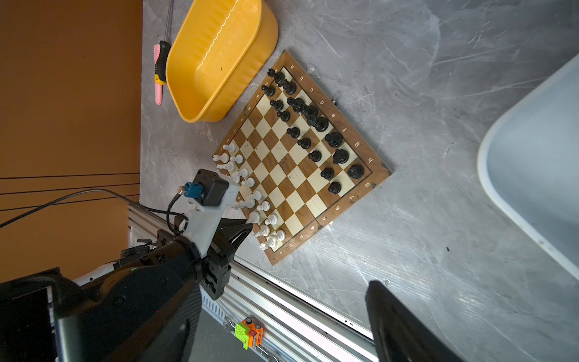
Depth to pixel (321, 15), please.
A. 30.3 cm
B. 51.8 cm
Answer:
A
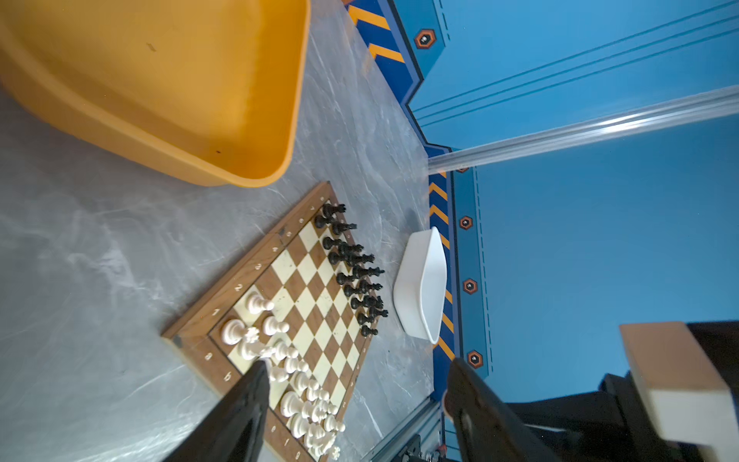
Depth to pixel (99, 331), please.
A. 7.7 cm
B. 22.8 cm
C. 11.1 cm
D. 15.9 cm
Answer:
D
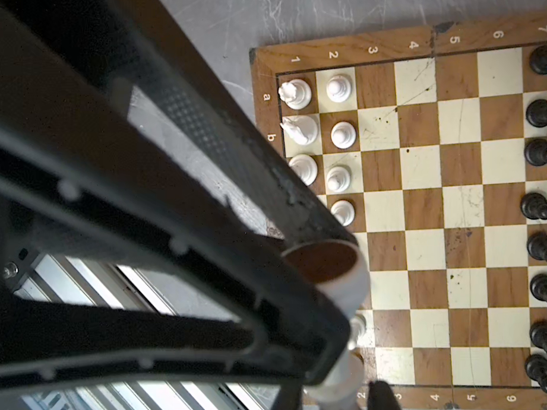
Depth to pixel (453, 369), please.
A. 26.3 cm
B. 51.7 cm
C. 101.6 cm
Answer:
A
